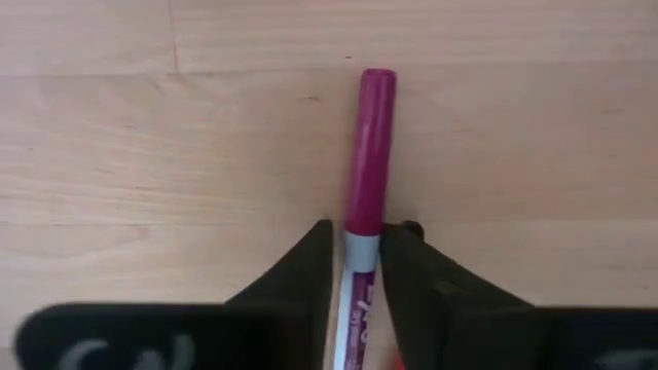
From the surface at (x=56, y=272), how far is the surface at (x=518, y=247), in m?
They're about 0.141 m apart.
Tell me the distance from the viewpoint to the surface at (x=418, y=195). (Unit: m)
0.095 m from the camera.
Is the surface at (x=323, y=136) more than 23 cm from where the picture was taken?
no
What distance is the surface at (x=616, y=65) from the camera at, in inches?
About 3.4 in from the camera.
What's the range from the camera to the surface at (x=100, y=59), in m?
0.090 m.
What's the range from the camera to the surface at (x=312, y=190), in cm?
It's roughly 9.6 cm from the lens.
